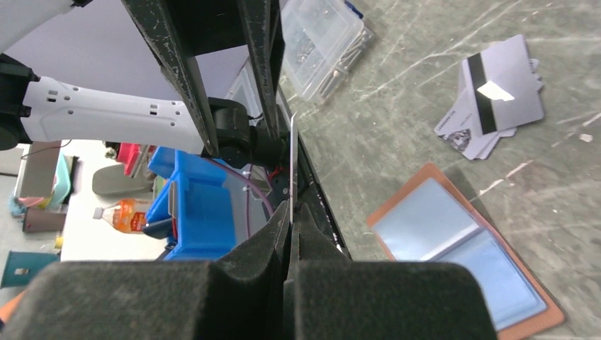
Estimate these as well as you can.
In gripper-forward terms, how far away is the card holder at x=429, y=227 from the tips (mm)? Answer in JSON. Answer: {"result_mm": 68}
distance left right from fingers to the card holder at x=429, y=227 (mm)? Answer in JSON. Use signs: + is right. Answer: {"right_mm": 125}
